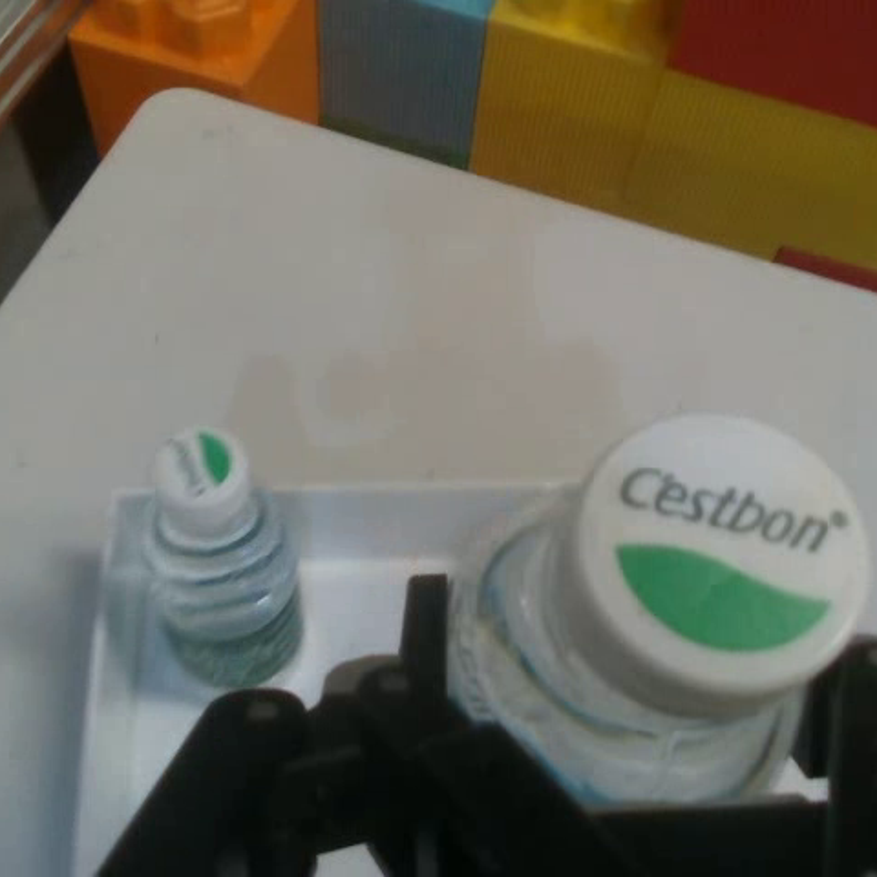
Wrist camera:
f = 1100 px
In reality, the white cap near 200,466 is 3.1 centimeters wide.
The 3D distance between the bottle near 220,558 and the white cap near 200,466 comes to 4.2 centimeters.
